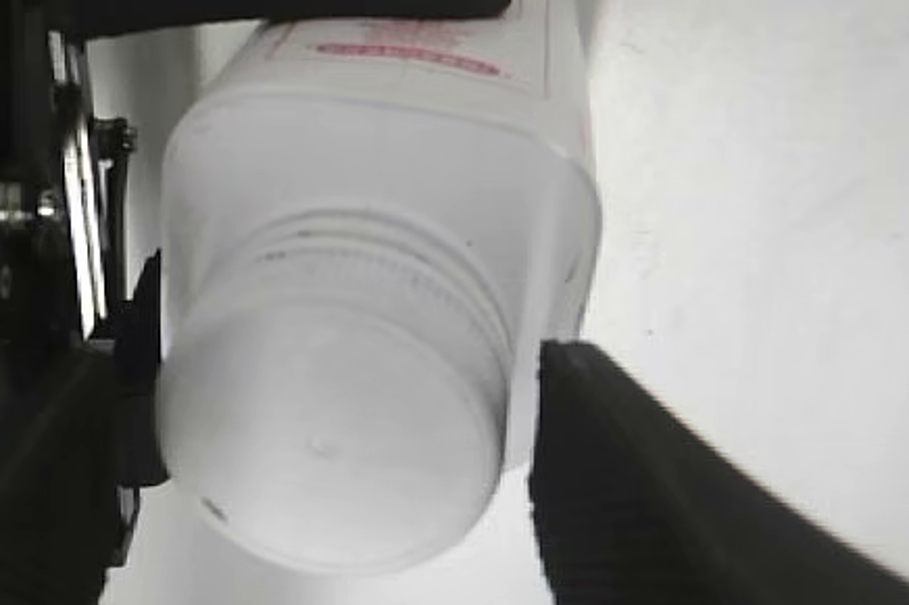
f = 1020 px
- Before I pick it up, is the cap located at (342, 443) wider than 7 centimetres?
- No
